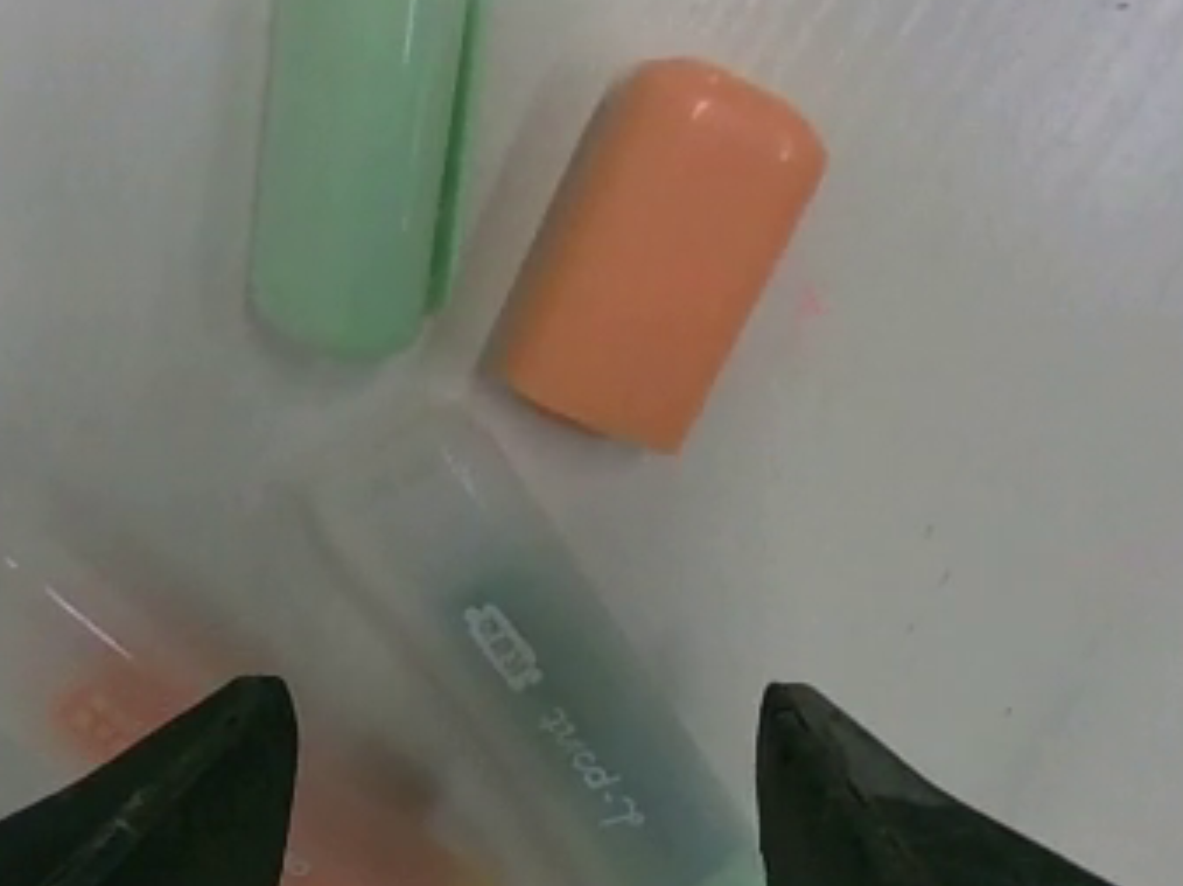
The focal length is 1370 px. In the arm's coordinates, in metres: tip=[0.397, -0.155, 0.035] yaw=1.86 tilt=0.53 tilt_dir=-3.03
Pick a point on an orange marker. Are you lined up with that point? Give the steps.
Orange marker: at (369, 870)
Spot straight below the gripper: (506, 611)
Gap right in the picture ≈ -0.019 m
Gap up in the picture ≈ -0.036 m
Picture right, in the arm's axes = (cos(yaw), sin(yaw)) = (cos(1.86), sin(1.86)) = (-0.285, 0.958)
Picture up, in the arm's axes = (-sin(yaw), cos(yaw)) = (-0.958, -0.285)
Move = gap right × picture right + gap up × picture up = -0.019 × (-0.285, 0.958) + (-0.036) × (-0.958, -0.285) = (0.040, -0.008) m
New position = tip + move = (0.397, -0.155) + (0.040, -0.008) = (0.437, -0.163) m
Length of the move = √(0.040² + (-0.008)²) = 0.041 m
Lined up (within 0.02 m)? 0.041 ≥ 0.02, so no
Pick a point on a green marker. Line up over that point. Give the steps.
Green marker: at (547, 719)
Spot straight below the gripper: (506, 611)
Gap right in the picture ≈ 0.005 m
Gap up in the picture ≈ -0.013 m
Picture right, in the arm's axes = (cos(yaw), sin(yaw)) = (cos(1.86), sin(1.86)) = (-0.285, 0.958)
Picture up, in the arm's axes = (-sin(yaw), cos(yaw)) = (-0.958, -0.285)
Move = gap right × picture right + gap up × picture up = 0.005 × (-0.285, 0.958) + (-0.013) × (-0.958, -0.285) = (0.011, 0.008) m
New position = tip + move = (0.397, -0.155) + (0.011, 0.008) = (0.408, -0.147) m
Length of the move = √(0.011² + 0.008²) = 0.014 m
Lined up before the move (within 0.02 m)? 0.014 < 0.02, so yes
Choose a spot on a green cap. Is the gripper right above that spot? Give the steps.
Green cap: at (365, 138)
Spot straight below the gripper: (506, 611)
Gap right in the picture ≈ -0.014 m
Gap up in the picture ≈ 0.059 m
Picture right, in the arm's axes = (cos(yaw), sin(yaw)) = (cos(1.86), sin(1.86)) = (-0.285, 0.958)
Picture up, in the arm's axes = (-sin(yaw), cos(yaw)) = (-0.958, -0.285)
Move = gap right × picture right + gap up × picture up = -0.014 × (-0.285, 0.958) + 0.059 × (-0.958, -0.285) = (-0.053, -0.030) m
New position = tip + move = (0.397, -0.155) + (-0.053, -0.030) = (0.344, -0.185) m
Length of the move = √((-0.053)² + (-0.030)²) = 0.061 m
Lined up (within 0.02 m)? 0.061 ≥ 0.02, so no
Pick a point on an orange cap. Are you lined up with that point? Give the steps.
Orange cap: at (652, 253)
Spot straight below the gripper: (506, 611)
Gap right in the picture ≈ 0.016 m
Gap up in the picture ≈ 0.046 m
Picture right, in the arm's axes = (cos(yaw), sin(yaw)) = (cos(1.86), sin(1.86)) = (-0.285, 0.958)
Picture up, in the arm's axes = (-sin(yaw), cos(yaw)) = (-0.958, -0.285)
Move = gap right × picture right + gap up × picture up = 0.016 × (-0.285, 0.958) + 0.046 × (-0.958, -0.285) = (-0.049, 0.002) m
New position = tip + move = (0.397, -0.155) + (-0.049, 0.002) = (0.348, -0.153) m
Length of the move = √((-0.049)² + 0.002²) = 0.049 m
Lined up (within 0.02 m)? 0.049 ≥ 0.02, so no
